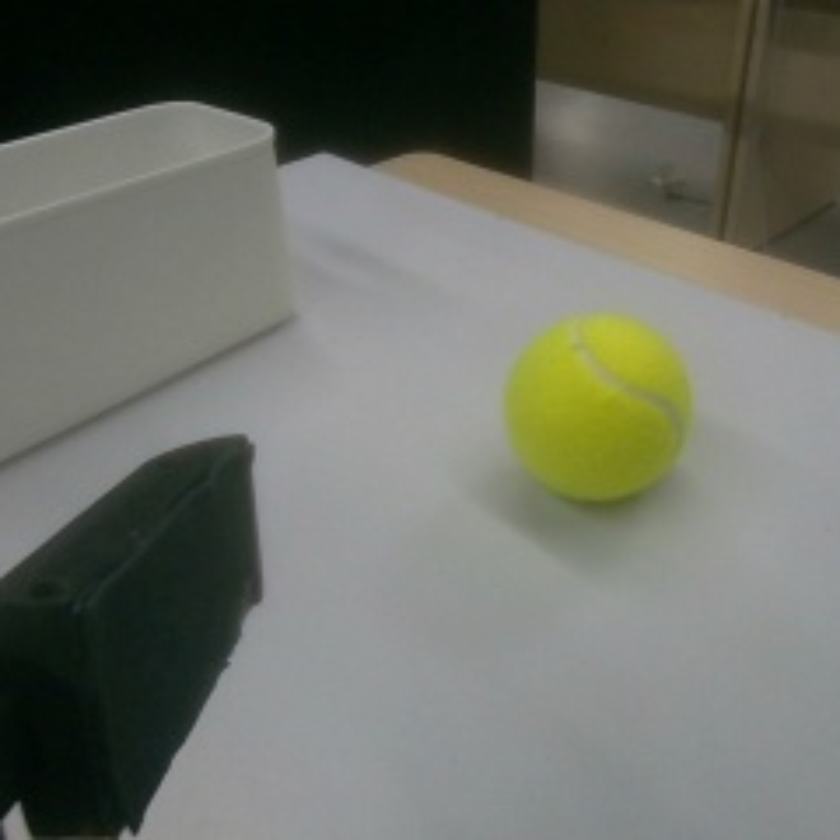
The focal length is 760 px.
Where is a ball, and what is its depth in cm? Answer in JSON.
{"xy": [596, 411], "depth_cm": 25.0}
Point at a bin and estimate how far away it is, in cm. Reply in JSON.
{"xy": [8, 295], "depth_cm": 28.7}
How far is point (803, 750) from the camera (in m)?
0.208
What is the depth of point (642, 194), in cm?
226.3
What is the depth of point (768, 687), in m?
0.224
